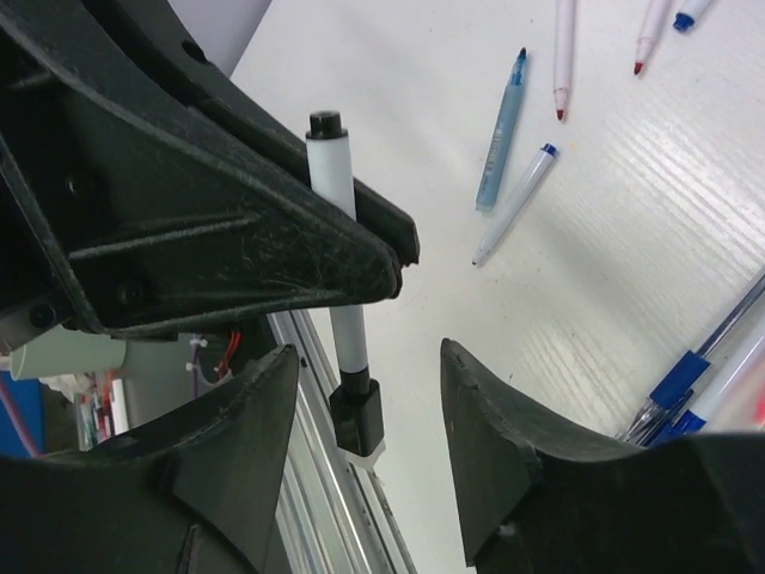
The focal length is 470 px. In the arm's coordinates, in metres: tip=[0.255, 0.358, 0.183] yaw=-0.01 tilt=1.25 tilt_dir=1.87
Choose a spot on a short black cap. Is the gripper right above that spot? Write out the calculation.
Short black cap: at (325, 122)
Going straight down, the gripper lands at: (368, 351)
Gap right in the picture ≈ 0.033 m, after correcting for the viewing angle (in raw pixels, the point is left of the landing spot)
Gap up in the picture ≈ 0.044 m
Picture right, in the arm's axes = (cos(yaw), sin(yaw)) = (cos(-0.01), sin(-0.01)) = (1.000, -0.010)
Picture up, in the arm's axes = (-sin(yaw), cos(yaw)) = (0.010, 1.000)
Move = gap right · picture right + gap up · picture up = 0.033 · (1.000, -0.010) + 0.044 · (0.010, 1.000) = (0.033, 0.044) m
Goal = tip + move = (0.255, 0.358) + (0.033, 0.044) = (0.288, 0.402) m
Length of the move = √(0.033² + 0.044²) = 0.055 m
Lined up (within 0.02 m)? 0.055 ≥ 0.02, so no
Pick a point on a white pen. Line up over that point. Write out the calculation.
White pen: at (503, 220)
Going straight down, the gripper lands at: (368, 351)
Gap right in the picture ≈ -0.026 m, after correcting for the viewing angle (in raw pixels, the point is right of the landing spot)
Gap up in the picture ≈ 0.096 m
Picture right, in the arm's axes = (cos(yaw), sin(yaw)) = (cos(-0.01), sin(-0.01)) = (1.000, -0.010)
Picture up, in the arm's axes = (-sin(yaw), cos(yaw)) = (0.010, 1.000)
Move = gap right · picture right + gap up · picture up = -0.026 · (1.000, -0.010) + 0.096 · (0.010, 1.000) = (-0.025, 0.096) m
Goal = tip + move = (0.255, 0.358) + (-0.025, 0.096) = (0.230, 0.454) m
Length of the move = √((-0.025)² + 0.096²) = 0.099 m
Lined up already (within 0.02 m)? 0.099 ≥ 0.02, so no
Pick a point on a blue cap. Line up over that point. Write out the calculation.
Blue cap: at (684, 20)
Going straight down, the gripper lands at: (368, 351)
Gap right in the picture ≈ 0.085 m
Gap up in the picture ≈ 0.168 m
Picture right, in the arm's axes = (cos(yaw), sin(yaw)) = (cos(-0.01), sin(-0.01)) = (1.000, -0.010)
Picture up, in the arm's axes = (-sin(yaw), cos(yaw)) = (0.010, 1.000)
Move = gap right · picture right + gap up · picture up = 0.085 · (1.000, -0.010) + 0.168 · (0.010, 1.000) = (0.087, 0.167) m
Goal = tip + move = (0.255, 0.358) + (0.087, 0.167) = (0.342, 0.525) m
Length of the move = √(0.087² + 0.167²) = 0.188 m
Lined up already (within 0.02 m)? 0.188 ≥ 0.02, so no
